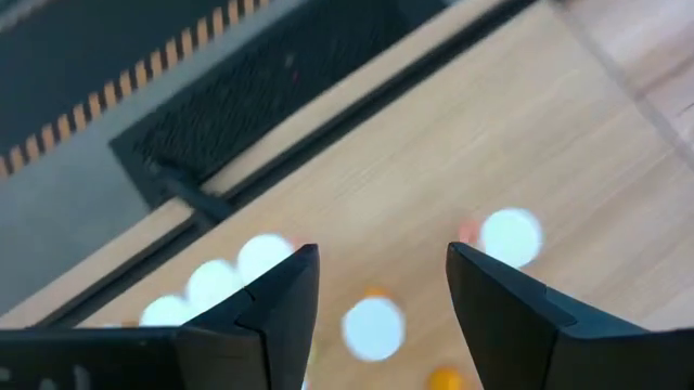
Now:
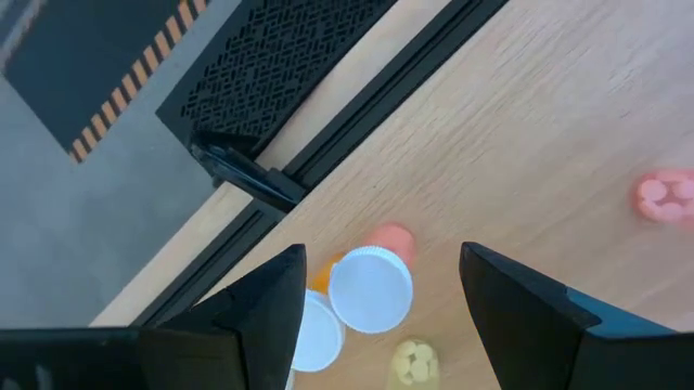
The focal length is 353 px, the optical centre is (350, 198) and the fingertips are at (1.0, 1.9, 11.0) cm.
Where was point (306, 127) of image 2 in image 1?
[245, 166]
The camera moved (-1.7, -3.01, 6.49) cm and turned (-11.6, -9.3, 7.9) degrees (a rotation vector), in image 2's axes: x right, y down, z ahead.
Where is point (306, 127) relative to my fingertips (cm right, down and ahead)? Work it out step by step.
In image 1: (245, 166)
Lens distortion: small
With the camera's turn undone = (245, 166) rotated by (11.6, 9.3, -7.9) degrees = (294, 105)
Parallax in y = 105 - 127 = -22 px
Pixels from centre = 105 - 198 = -93 px
Depth = (focal length · move down - pixels from centre · move ahead) / parallax = (353 · (-3.01) - (-93) · 6.49) / (-22) = (-1062.53 - (-603.57)) / (-22) = -458.96 / (-22) = 20.9 cm
Right of the camera = (x - centre x) · depth / focal length = (306 - 350) · 20.9 / 353 = -2.6 cm
Down from the camera = (y - centre y) · depth / focal length = (127 - 198) · 20.9 / 353 = -4.2 cm
From the fingertips = (right, down, depth) - fingertips = (-2.6, -4.2, 20.9) - (1.0, 1.9, 11.0) = (-3.6, -6.1, 9.9) cm
Is that point where the fingertips would close? no
